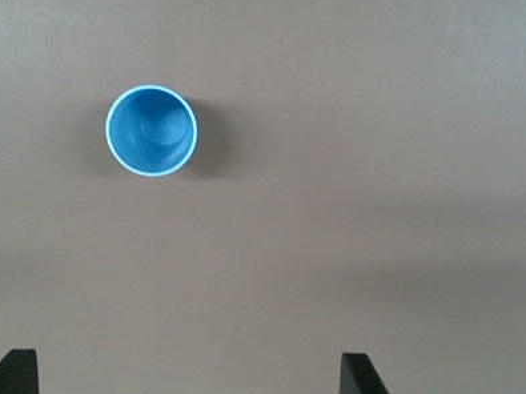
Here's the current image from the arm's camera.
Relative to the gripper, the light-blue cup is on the left.
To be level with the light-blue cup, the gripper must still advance 38.2 cm.
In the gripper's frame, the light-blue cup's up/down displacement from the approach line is 6.6 cm up.
